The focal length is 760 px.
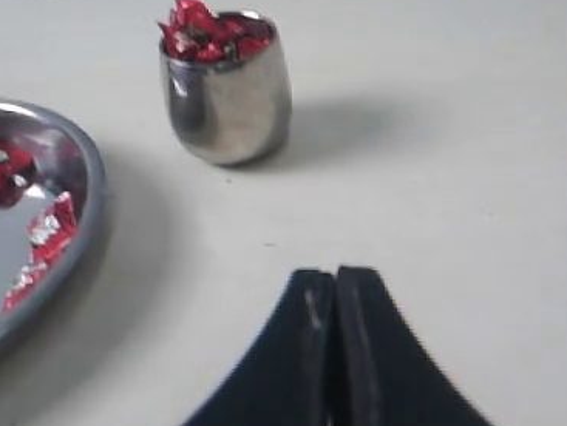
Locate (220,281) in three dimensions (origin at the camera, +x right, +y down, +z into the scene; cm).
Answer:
(-3.1, 3.3, 38.7)

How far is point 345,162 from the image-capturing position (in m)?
0.447

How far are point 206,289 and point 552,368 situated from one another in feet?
0.538

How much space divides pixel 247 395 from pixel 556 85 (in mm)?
449

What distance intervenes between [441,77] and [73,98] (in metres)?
0.255

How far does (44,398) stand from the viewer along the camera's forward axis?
0.348 metres

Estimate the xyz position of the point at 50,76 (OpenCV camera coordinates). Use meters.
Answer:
(-0.170, -0.100, 0.564)

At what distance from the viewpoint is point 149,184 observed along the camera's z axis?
0.452 meters

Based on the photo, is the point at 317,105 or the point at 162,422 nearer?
the point at 162,422

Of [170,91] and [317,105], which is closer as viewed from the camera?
[170,91]

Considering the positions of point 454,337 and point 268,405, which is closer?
point 268,405

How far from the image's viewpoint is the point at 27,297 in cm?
34.4

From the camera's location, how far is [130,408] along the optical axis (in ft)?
1.111

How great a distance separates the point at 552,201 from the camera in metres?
0.400

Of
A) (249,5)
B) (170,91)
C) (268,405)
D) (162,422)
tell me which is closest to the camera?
(268,405)

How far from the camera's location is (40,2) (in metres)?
0.665

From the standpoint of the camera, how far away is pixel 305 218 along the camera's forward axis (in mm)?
414

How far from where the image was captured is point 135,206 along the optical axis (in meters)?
0.439

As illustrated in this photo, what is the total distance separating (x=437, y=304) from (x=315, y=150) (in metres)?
0.139

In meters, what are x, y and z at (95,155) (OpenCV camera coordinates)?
(-0.101, -0.032, 0.419)

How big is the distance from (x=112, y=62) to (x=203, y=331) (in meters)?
0.280

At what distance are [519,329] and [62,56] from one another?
40.3 cm

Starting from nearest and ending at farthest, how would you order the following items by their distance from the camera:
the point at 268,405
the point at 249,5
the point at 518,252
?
1. the point at 268,405
2. the point at 518,252
3. the point at 249,5
